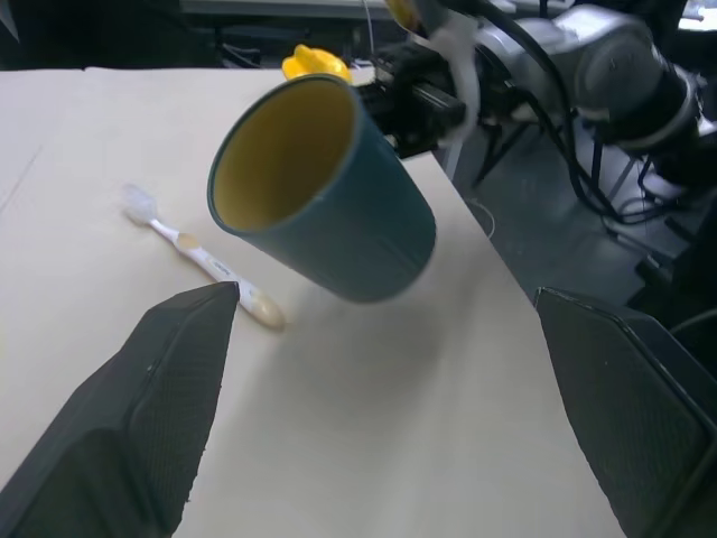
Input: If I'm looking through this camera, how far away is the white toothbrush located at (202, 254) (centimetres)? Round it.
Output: I'd say 34 cm.
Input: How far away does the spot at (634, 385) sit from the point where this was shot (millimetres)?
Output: Roughly 68 mm from the viewpoint.
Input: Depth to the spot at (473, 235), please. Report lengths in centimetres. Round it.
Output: Maybe 40 cm.
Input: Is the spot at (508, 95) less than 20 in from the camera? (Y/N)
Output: Y
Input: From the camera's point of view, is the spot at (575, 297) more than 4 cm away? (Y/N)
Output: Y
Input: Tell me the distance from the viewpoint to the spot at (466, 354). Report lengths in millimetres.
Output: That's 299 mm.
